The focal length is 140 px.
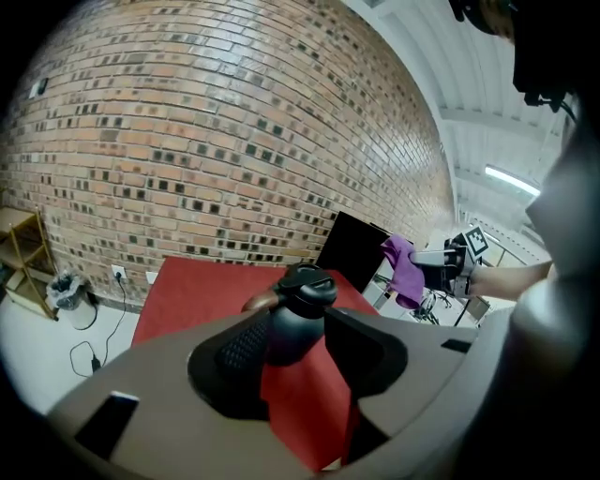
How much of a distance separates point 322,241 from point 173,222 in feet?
2.921

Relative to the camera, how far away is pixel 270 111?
498mm

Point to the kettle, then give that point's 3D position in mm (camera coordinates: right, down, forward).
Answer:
(301, 308), at (8, 101, 178)

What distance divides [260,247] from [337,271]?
1.511 feet

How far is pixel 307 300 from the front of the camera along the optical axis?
0.175 m

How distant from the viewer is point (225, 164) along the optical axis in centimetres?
53.7

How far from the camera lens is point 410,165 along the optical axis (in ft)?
3.384

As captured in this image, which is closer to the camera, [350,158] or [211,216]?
[211,216]

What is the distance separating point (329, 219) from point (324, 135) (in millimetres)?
509

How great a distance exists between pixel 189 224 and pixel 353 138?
1012mm

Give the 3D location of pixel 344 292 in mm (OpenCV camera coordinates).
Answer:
(226, 264, 599)

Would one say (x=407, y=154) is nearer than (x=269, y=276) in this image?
No

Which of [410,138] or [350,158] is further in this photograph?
[410,138]

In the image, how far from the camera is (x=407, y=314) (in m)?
1.203

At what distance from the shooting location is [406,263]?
0.830ft

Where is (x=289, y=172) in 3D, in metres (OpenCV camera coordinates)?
(-0.030, -0.313, 0.668)

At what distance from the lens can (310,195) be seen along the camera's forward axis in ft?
2.550

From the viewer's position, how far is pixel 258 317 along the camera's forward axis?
80 mm
